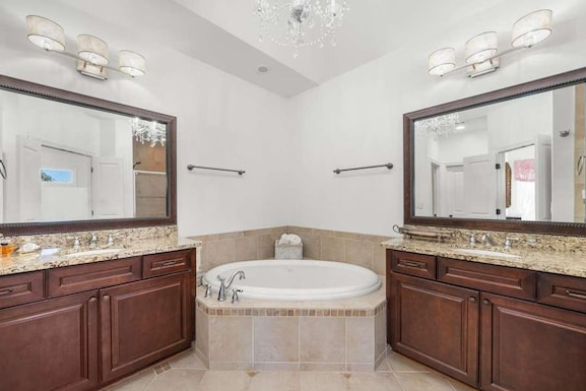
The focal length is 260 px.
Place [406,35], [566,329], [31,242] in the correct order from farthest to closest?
[406,35]
[31,242]
[566,329]

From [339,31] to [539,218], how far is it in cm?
223

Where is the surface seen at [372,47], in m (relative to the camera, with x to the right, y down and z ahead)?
(0.77, -1.45, 2.60)

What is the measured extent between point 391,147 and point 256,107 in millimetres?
1619

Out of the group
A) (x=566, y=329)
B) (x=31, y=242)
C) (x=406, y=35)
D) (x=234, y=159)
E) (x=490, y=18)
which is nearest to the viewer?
(x=566, y=329)

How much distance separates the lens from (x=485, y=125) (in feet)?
6.79

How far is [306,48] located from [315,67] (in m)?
0.26

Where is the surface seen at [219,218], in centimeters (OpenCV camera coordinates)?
(-79, 25, 276)

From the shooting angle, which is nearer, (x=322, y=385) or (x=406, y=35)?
(x=322, y=385)

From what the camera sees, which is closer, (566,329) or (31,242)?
(566,329)

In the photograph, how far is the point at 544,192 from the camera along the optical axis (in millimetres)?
1800

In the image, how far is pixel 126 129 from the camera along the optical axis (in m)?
2.20

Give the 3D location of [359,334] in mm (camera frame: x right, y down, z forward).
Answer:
(469, 995, 1847)

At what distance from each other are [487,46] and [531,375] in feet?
6.88

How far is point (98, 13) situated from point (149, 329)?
2391 millimetres

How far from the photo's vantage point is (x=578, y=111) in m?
1.70

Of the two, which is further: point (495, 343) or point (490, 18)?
point (490, 18)

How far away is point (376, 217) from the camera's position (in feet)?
8.66

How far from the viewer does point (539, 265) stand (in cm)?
140

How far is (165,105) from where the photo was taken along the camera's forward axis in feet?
7.88

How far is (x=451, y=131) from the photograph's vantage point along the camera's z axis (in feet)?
7.32

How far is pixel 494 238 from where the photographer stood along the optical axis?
6.41 ft

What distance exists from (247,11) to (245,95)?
0.94 meters
